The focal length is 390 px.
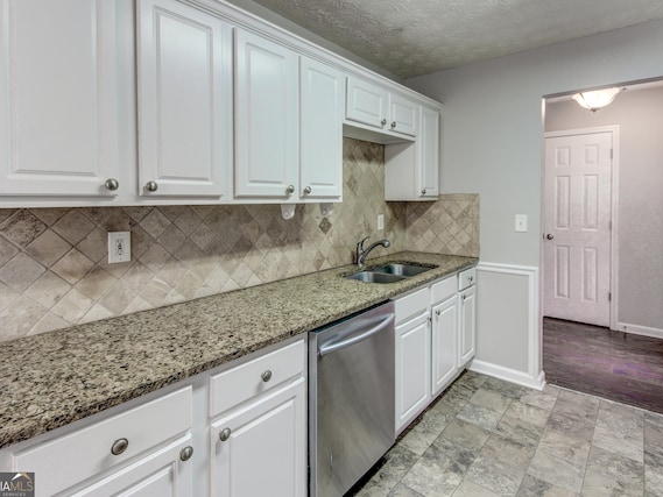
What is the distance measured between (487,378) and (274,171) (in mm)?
2373

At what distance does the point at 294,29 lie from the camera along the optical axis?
232 cm

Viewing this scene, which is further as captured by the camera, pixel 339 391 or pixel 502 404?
pixel 502 404

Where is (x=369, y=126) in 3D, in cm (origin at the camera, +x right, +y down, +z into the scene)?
(24, -75, 239)

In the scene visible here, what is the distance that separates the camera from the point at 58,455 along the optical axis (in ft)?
2.82

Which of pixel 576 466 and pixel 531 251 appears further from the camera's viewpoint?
pixel 531 251

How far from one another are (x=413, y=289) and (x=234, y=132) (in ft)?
4.14

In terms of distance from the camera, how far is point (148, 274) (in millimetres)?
1635

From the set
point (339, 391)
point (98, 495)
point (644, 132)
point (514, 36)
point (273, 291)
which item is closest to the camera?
point (98, 495)

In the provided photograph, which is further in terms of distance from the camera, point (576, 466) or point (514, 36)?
point (514, 36)

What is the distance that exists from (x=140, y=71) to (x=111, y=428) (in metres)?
1.08

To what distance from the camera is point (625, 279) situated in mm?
3990

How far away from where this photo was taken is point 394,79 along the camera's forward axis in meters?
3.26

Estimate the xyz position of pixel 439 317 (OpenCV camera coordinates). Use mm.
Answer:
(705, 447, 2514)

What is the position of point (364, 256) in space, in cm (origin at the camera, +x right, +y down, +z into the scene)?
(23, 6, 276)

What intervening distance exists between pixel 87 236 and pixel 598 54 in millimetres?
3123

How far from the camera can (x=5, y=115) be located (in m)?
1.03

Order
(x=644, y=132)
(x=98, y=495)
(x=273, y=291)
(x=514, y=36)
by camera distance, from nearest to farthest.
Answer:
1. (x=98, y=495)
2. (x=273, y=291)
3. (x=514, y=36)
4. (x=644, y=132)

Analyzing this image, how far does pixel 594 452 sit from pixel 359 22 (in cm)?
278

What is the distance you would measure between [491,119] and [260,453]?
2.79 meters

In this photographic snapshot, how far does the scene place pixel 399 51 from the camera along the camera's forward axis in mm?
2750

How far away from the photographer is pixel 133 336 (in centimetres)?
133

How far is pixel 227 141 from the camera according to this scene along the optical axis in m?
1.57
